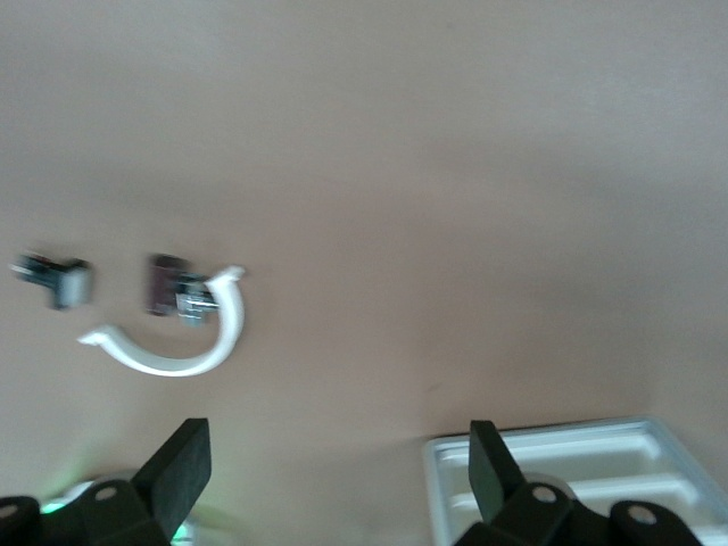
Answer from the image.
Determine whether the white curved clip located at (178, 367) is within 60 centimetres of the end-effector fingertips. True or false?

True.

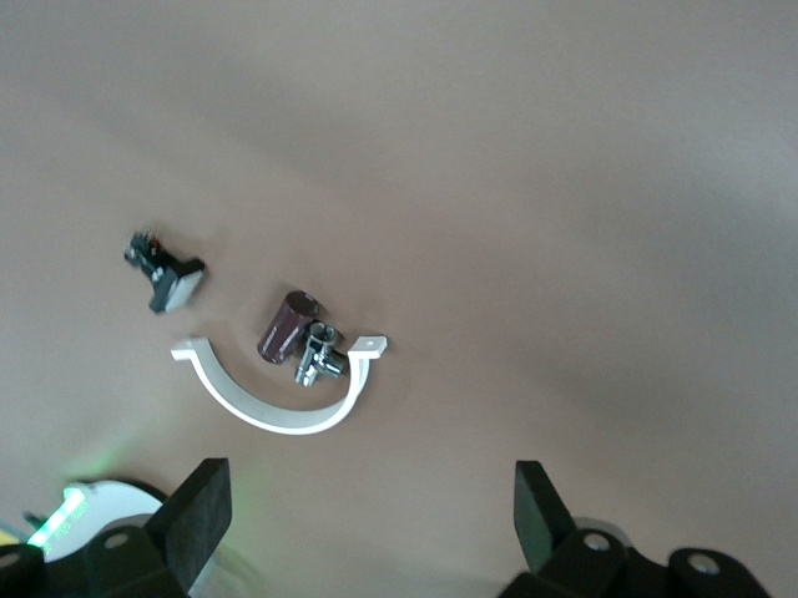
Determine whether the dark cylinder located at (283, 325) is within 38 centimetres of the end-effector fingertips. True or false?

True.

